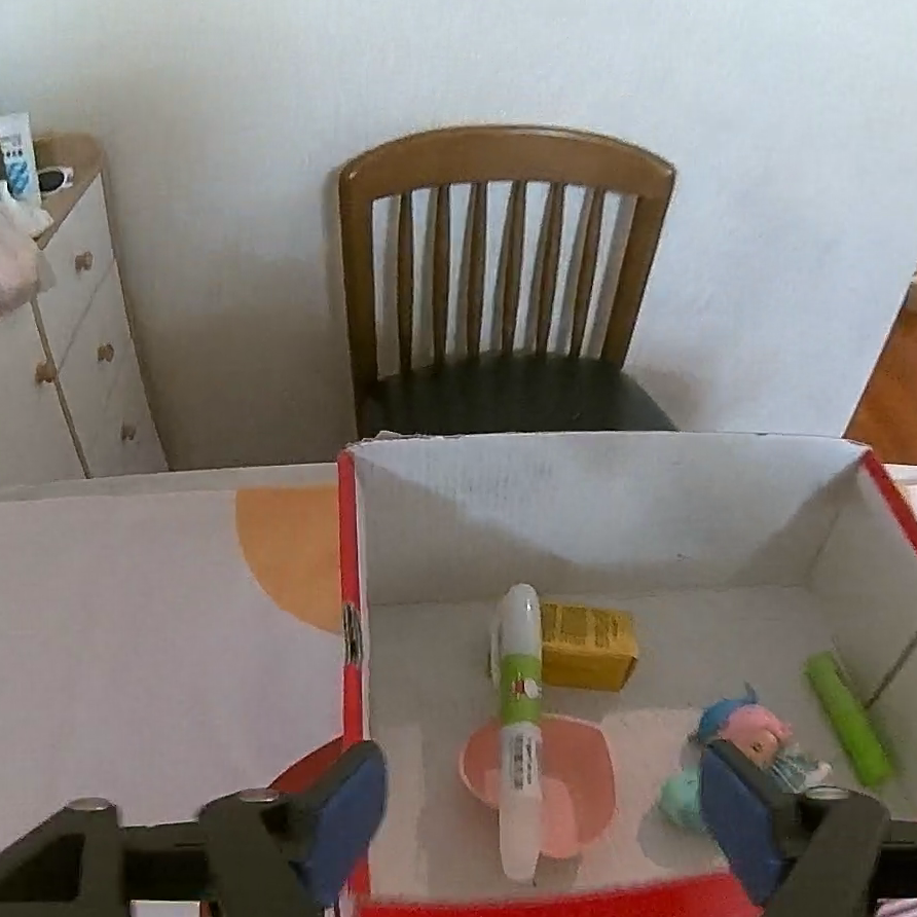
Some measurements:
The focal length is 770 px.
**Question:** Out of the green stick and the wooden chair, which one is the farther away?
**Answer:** The wooden chair

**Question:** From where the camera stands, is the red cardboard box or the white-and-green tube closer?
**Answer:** The red cardboard box

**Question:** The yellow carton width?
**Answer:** About 4.7 centimetres

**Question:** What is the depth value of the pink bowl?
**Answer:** About 34.2 centimetres

